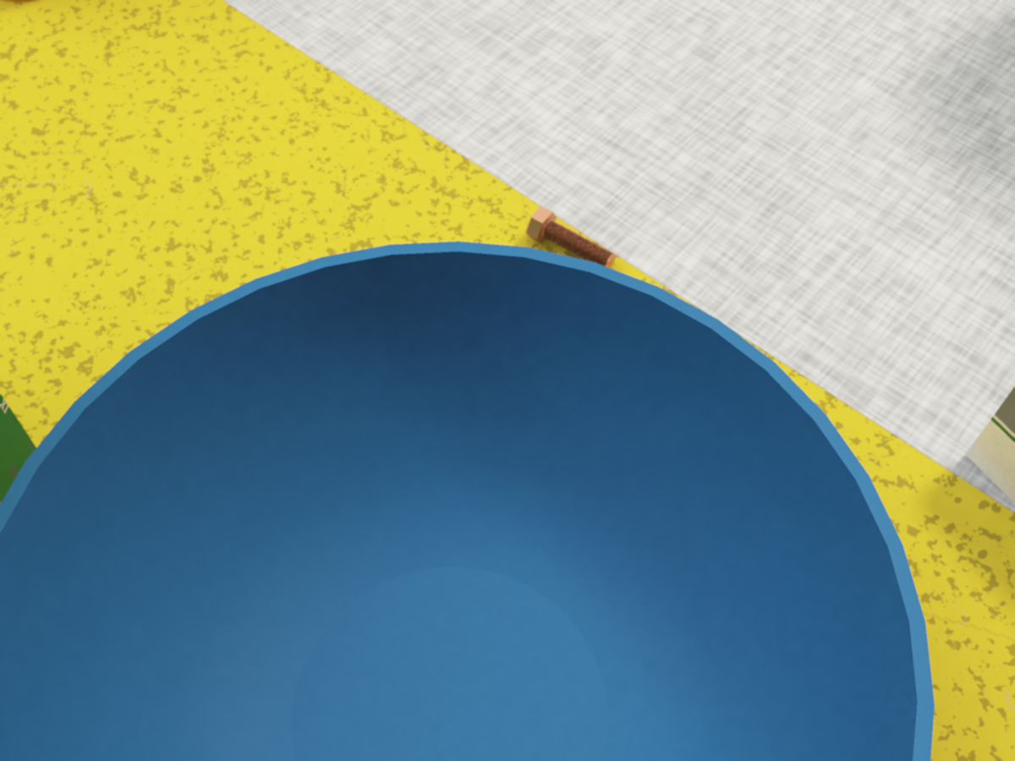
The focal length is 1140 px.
So how far away from us is the point at (190, 338) in this picture? Write numbers in words. Twenty-four centimetres
camera to the point at (121, 146) distance pls
Write numbers in words. Thirty-six centimetres
The bolt located at (566, 238) nearer to the lens than the point at (314, 263)? No
Distance of the point at (843, 624) from camera < 50 centimetres? Yes
Guess how far the point at (291, 431) is from the lens. Write numbers in words. Twenty-seven centimetres
